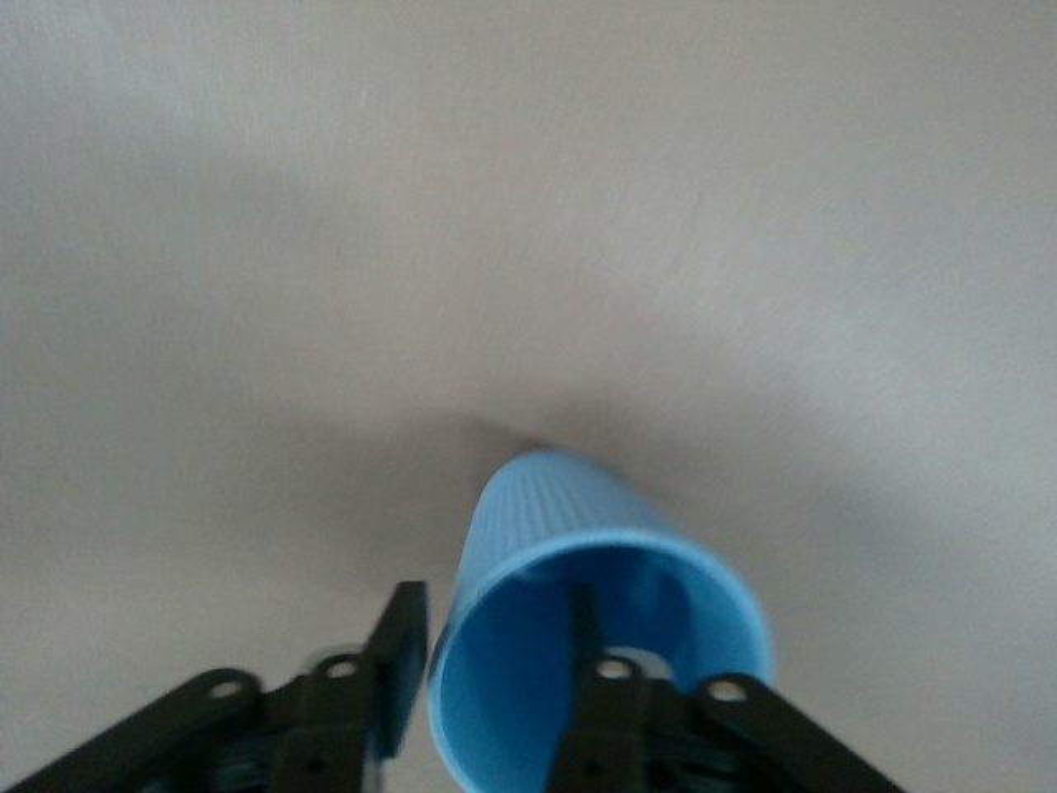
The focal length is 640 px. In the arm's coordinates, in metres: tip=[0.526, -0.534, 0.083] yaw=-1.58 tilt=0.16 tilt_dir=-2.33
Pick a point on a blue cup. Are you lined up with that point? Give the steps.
Blue cup: at (559, 524)
Going straight down, the gripper lands at: (480, 524)
Offset right in the picture ~ 0.016 m
Offset up in the picture ~ 0.036 m
Picture right, in the arm's axes = (cos(yaw), sin(yaw)) = (cos(-1.58), sin(-1.58)) = (-0.009, -1.000)
Picture up, in the arm's axes = (-sin(yaw), cos(yaw)) = (1.000, -0.009)
Move = offset right * picture right + offset up * picture up = 0.016 * (-0.009, -1.000) + 0.036 * (1.000, -0.009) = (0.036, -0.016) m
Goal = tip + move = (0.526, -0.534) + (0.036, -0.016) = (0.562, -0.550) m
Length of the move = sqrt(0.036**2 + (-0.016)**2) = 0.039 m
Lined up (within 0.02 m)? 0.039 >= 0.02, so no
